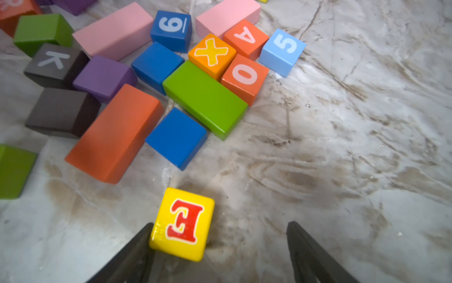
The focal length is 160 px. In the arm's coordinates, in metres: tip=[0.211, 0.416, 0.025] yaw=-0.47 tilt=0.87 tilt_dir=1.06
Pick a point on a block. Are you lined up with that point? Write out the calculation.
Block: at (245, 37)
Spot straight below the gripper: (223, 230)
Offset right in the picture ≈ 0.018 m
Offset up in the picture ≈ 0.141 m
Picture right, in the arm's axes = (cos(yaw), sin(yaw)) = (cos(-0.47), sin(-0.47)) = (0.892, -0.453)
Picture up, in the arm's axes = (-sin(yaw), cos(yaw)) = (0.453, 0.892)
Move = offset right * picture right + offset up * picture up = 0.018 * (0.892, -0.453) + 0.141 * (0.453, 0.892) = (0.080, 0.118) m
Target = tip + move = (0.211, 0.416) + (0.080, 0.118) = (0.291, 0.534) m
Length of the move = sqrt(0.080^2 + 0.118^2) = 0.143 m
Lined up (within 0.02 m)? 0.143 >= 0.02, so no
